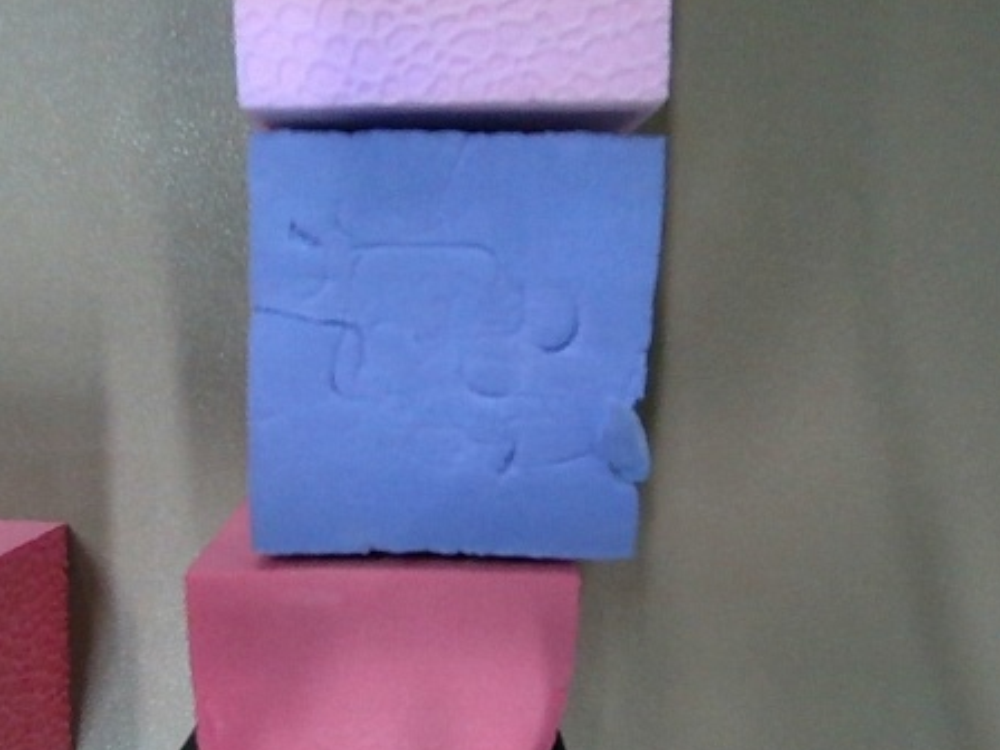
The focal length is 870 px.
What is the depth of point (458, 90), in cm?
11.8
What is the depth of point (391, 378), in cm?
12.6
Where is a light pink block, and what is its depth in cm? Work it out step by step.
Location: (382, 695)
Edges: (197, 719), (559, 719)
Apparent span = 559 − 197 = 362 px
True span ≈ 5.5 cm
Depth = focal length × true span ÷ apparent span = 870 × 5.5 ÷ 362 = 13.2 cm
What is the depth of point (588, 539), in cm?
13.0
